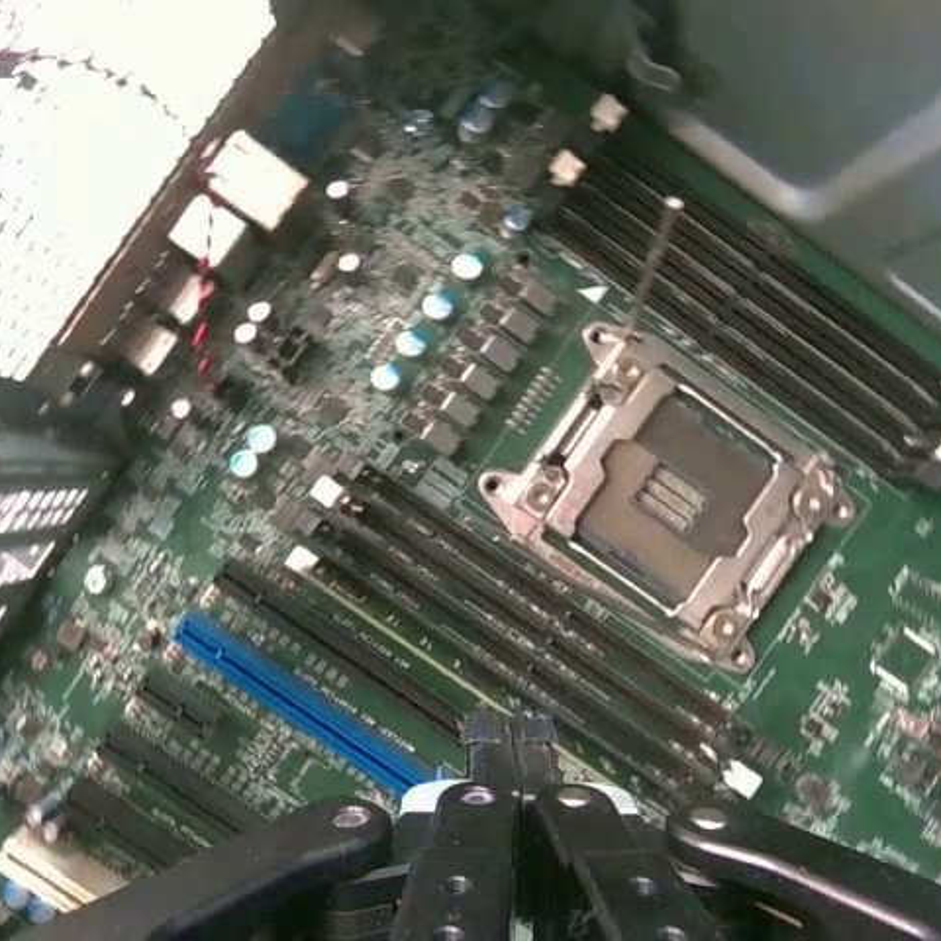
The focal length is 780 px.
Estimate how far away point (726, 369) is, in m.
0.241
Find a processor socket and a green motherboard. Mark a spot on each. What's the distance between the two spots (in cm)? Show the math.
Processor socket: at (667, 498), depth ≈ 23.9 cm
Green motherboard: at (892, 681), depth ≈ 24.5 cm
Gap across the image ≈ 9.4 cm
Depth gap = 24.5 - 23.9 = 0.6 cm
Distance = √(gap across the image² + depth gap²) = √(9.4² + 0.6²) = 9.4 cm
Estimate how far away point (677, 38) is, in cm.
20.6
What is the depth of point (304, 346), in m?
0.224
